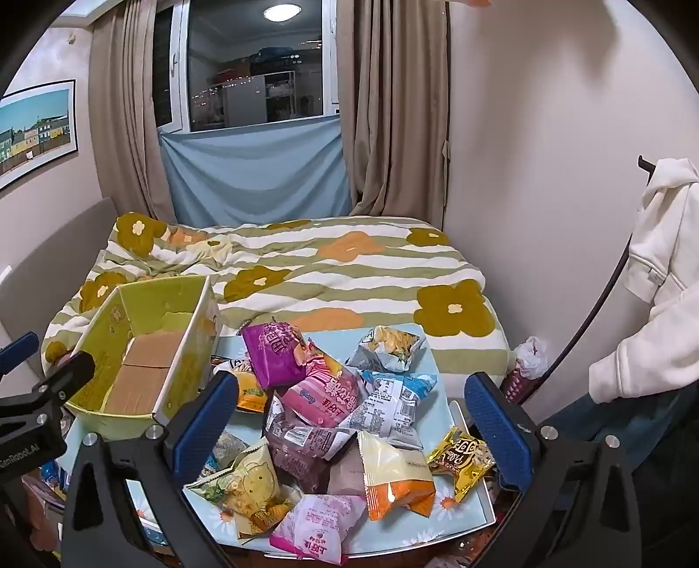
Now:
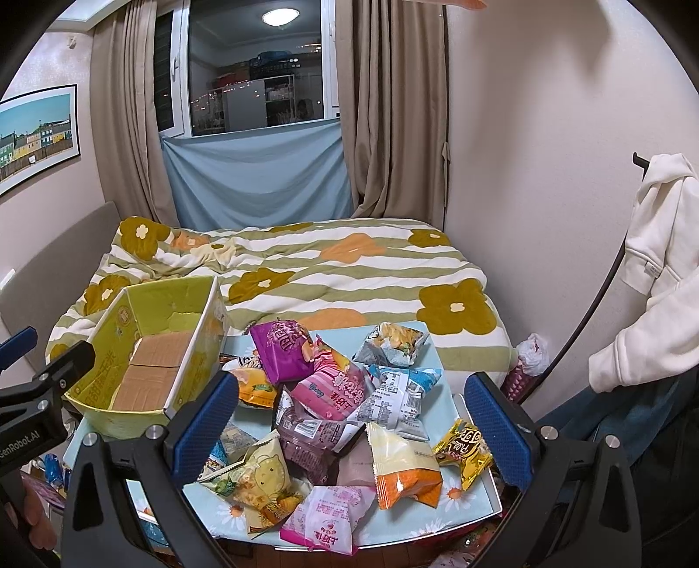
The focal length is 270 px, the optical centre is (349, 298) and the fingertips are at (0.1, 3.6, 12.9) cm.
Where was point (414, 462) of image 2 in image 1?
[406, 473]
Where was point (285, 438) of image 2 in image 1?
[274, 445]
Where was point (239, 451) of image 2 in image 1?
[229, 457]
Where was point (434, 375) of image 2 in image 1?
[429, 382]
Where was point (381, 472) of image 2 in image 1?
[372, 483]
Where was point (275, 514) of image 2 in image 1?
[264, 521]
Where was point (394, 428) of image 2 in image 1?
[387, 437]
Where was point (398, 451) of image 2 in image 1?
[390, 461]
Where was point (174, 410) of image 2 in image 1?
[166, 413]
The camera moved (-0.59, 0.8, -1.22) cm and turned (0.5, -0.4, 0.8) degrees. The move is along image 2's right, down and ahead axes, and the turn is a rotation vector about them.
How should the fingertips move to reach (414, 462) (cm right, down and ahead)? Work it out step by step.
In image 1: (406, 473)
Lens distortion: too large to triangulate
Depth by eye ≈ 23.9 cm
Right of the camera ≈ 6.8 cm
Down from the camera ≈ 17.3 cm
From the fingertips = (right, down, depth) − fingertips = (6.8, 17.3, 23.9) − (0.1, 3.6, 12.9) = (6.7, 13.7, 11.0) cm
Between the fingers? no
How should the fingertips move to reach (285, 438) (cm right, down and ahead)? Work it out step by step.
In image 1: (274, 445)
Lens distortion: too large to triangulate
Depth by eye ≈ 27.4 cm
Right of the camera ≈ -7.5 cm
Down from the camera ≈ 16.2 cm
From the fingertips = (right, down, depth) − fingertips = (-7.5, 16.2, 27.4) − (0.1, 3.6, 12.9) = (-7.6, 12.6, 14.5) cm
Between the fingers? no
